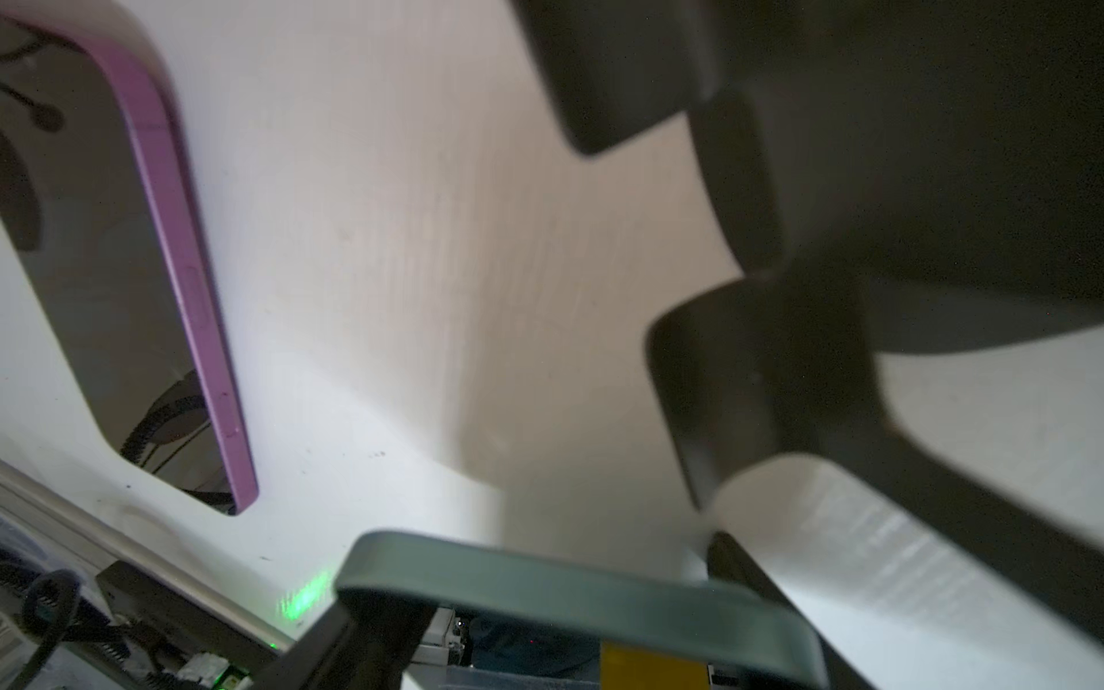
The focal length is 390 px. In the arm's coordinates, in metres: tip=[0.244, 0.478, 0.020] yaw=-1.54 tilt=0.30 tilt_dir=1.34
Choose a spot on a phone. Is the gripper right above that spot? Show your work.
Phone: at (163, 326)
Where the gripper would land: (574, 514)
Gap right in the picture ≈ -0.125 m
Gap up in the picture ≈ 0.041 m
Picture right, in the arm's axes = (cos(yaw), sin(yaw)) = (cos(-1.54), sin(-1.54)) = (0.031, -1.000)
Picture up, in the arm's axes = (-sin(yaw), cos(yaw)) = (1.000, 0.031)
Move = gap right * picture right + gap up * picture up = -0.125 * (0.031, -1.000) + 0.041 * (1.000, 0.031) = (0.037, 0.126) m
Goal = tip + move = (0.244, 0.478) + (0.037, 0.126) = (0.281, 0.604) m
Length of the move = sqrt(0.037^2 + 0.126^2) = 0.131 m
Lined up (within 0.02 m)? 0.131 >= 0.02, so no
